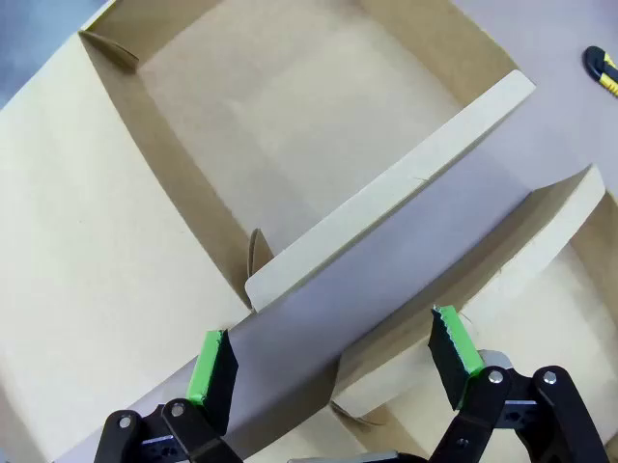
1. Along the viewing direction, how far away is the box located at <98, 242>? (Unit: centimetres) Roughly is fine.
Looks like 16 cm.
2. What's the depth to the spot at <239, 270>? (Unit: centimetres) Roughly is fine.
Looks like 18 cm.
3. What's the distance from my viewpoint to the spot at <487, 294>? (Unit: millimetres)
The camera is 141 mm from the spot at <487, 294>.
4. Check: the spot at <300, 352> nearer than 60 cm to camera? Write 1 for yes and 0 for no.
1
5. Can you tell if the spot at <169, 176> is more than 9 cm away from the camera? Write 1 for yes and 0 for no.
1
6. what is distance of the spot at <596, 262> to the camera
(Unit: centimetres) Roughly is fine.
That's 19 cm.
